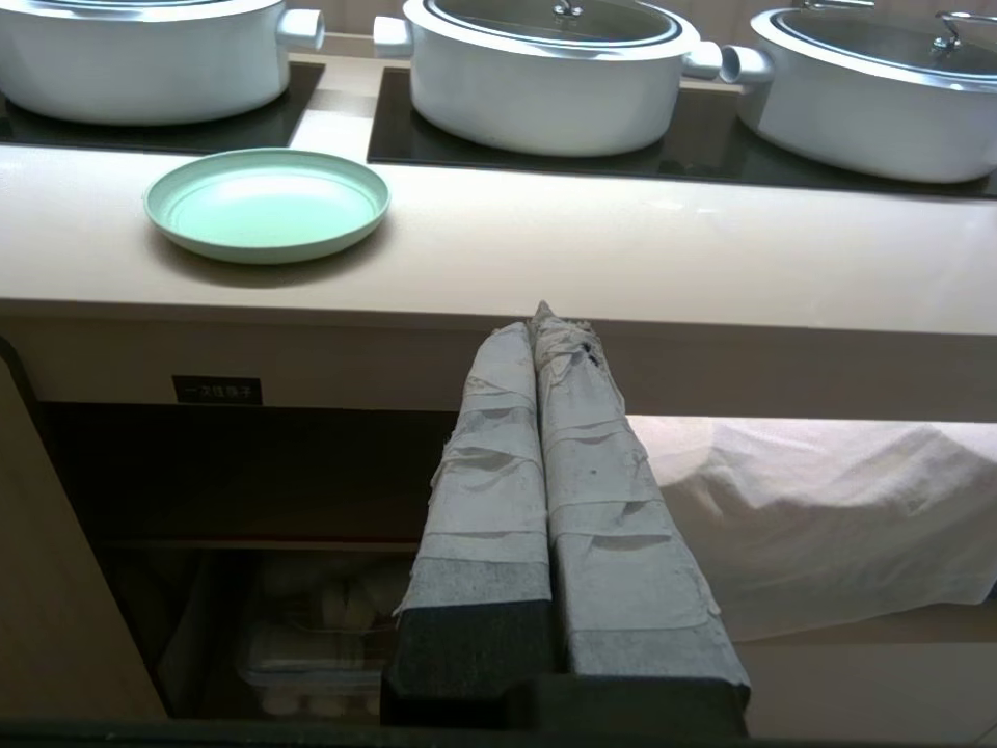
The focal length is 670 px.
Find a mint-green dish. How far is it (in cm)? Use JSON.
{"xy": [268, 202], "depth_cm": 60.0}
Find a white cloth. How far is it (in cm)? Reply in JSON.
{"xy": [870, 509], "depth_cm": 80.3}
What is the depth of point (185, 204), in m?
0.572
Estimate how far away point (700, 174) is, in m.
0.744
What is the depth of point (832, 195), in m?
0.729
